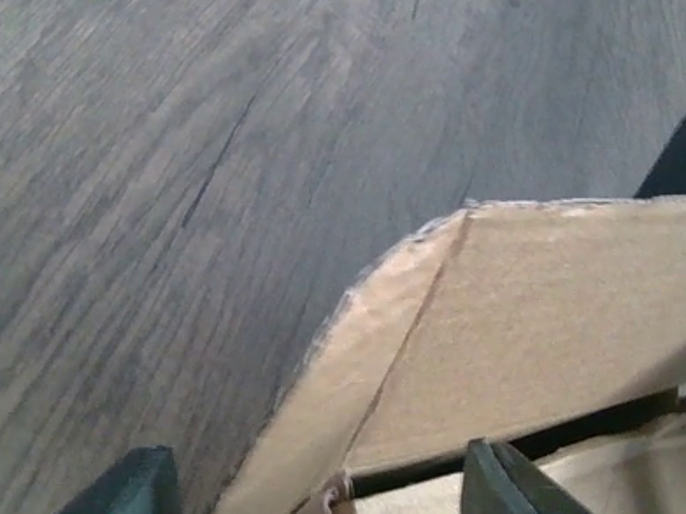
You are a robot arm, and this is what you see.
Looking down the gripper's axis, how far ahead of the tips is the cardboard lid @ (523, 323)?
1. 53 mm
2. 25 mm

2

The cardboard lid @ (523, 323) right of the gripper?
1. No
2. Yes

2

